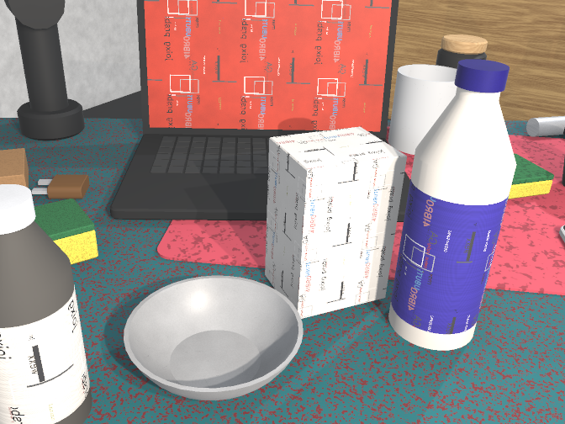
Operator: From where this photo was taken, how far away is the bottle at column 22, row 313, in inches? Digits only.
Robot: 11.1
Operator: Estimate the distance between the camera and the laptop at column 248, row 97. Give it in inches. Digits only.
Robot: 28.6
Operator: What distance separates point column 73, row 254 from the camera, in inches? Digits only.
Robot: 19.0
